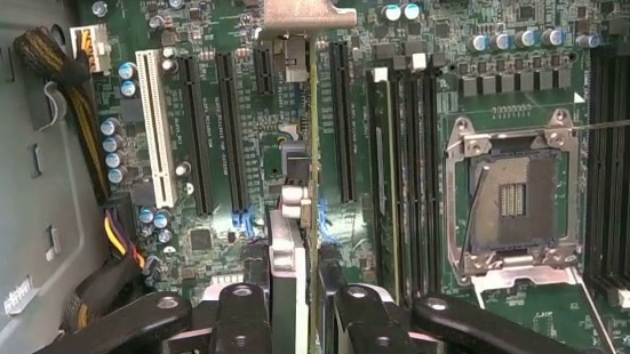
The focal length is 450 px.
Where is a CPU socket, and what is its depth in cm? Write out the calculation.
Location: (511, 211)
Endpoints: (444, 201), (577, 192)
Apparent size = √((577 − 444)² + (201 − 192)²) = 133 px
Actual size ≈ 7.7 cm
Distance = focal length × actual size / apparent size = 450 × 7.7 / 133 = 26.1 cm
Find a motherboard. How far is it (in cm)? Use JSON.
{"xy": [436, 129], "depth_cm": 25.0}
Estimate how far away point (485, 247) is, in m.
0.260
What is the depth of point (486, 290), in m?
0.259
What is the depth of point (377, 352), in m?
0.081
